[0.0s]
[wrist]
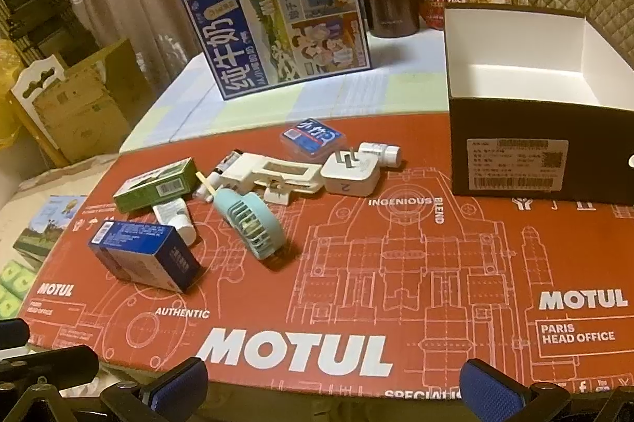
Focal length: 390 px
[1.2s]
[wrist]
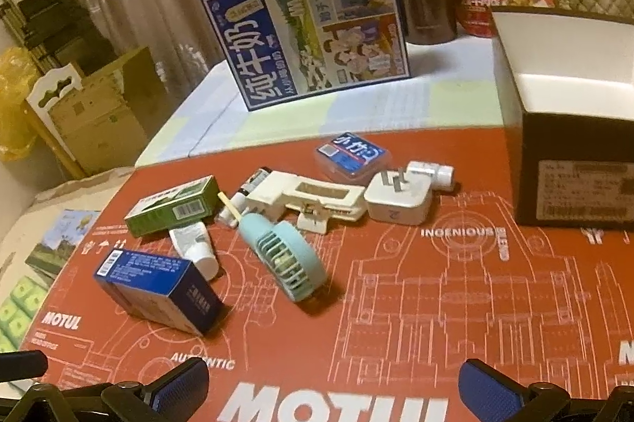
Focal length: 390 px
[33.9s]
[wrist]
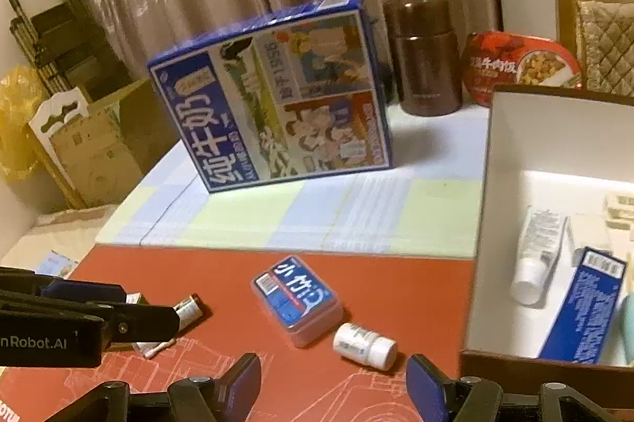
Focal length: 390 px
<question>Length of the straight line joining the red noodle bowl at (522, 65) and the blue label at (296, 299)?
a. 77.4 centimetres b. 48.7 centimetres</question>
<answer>b</answer>
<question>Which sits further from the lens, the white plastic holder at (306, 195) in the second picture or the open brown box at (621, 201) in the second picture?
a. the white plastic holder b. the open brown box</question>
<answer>a</answer>
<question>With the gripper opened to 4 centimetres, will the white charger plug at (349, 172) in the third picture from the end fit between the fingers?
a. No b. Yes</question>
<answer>a</answer>
